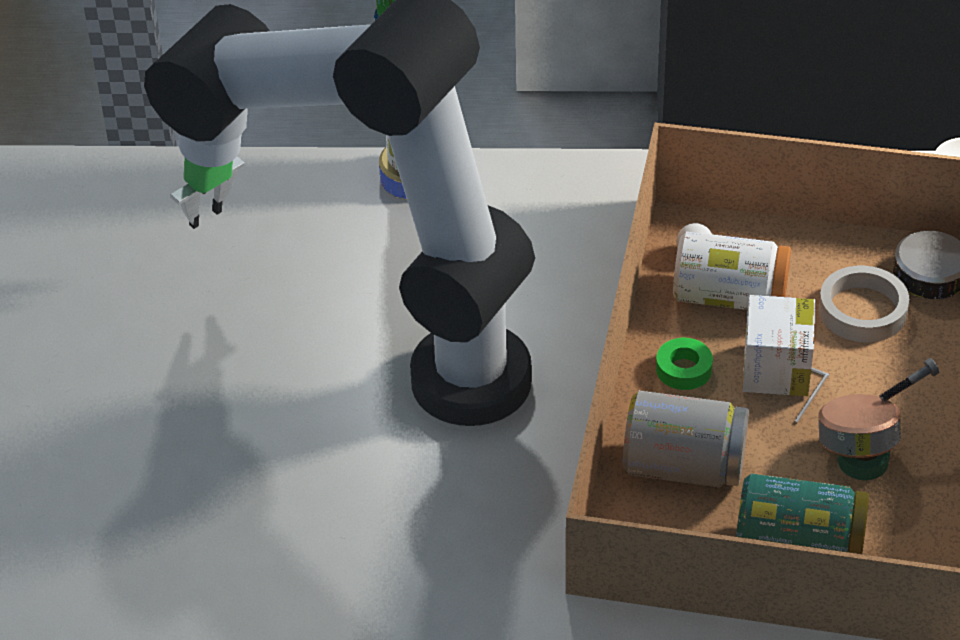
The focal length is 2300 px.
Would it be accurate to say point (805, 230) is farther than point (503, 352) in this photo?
Yes

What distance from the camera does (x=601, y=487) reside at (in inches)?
95.09

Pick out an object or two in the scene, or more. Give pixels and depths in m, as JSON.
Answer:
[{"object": "jar", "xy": [802, 513], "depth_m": 2.281}]

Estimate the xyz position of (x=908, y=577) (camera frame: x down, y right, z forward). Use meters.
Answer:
(0.246, 0.410, 2.198)

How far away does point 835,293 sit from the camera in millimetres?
2605

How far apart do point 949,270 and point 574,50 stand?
1.744 m

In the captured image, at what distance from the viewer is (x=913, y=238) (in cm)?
262.1

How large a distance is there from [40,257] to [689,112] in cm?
160.5

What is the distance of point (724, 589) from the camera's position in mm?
2266

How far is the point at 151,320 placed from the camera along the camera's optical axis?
2609 mm

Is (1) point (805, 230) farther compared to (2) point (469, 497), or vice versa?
(1) point (805, 230)

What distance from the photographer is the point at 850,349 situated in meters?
2.548

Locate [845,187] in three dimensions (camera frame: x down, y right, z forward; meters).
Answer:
(-0.153, 0.422, 2.653)

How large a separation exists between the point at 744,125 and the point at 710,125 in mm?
59

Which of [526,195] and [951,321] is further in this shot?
[526,195]

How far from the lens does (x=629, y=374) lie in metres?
2.529

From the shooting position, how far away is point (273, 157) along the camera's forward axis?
2802 millimetres

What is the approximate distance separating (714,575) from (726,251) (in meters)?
0.443
